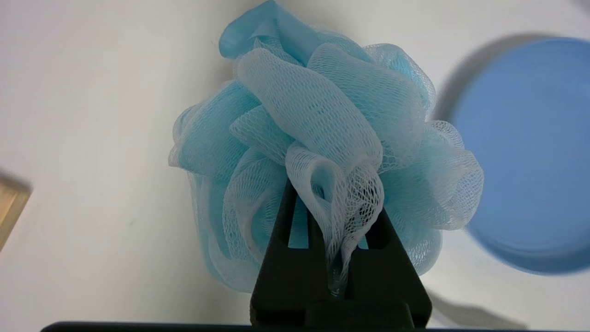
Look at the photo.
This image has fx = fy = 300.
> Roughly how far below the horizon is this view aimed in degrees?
86 deg
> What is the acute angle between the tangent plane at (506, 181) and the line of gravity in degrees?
88 deg
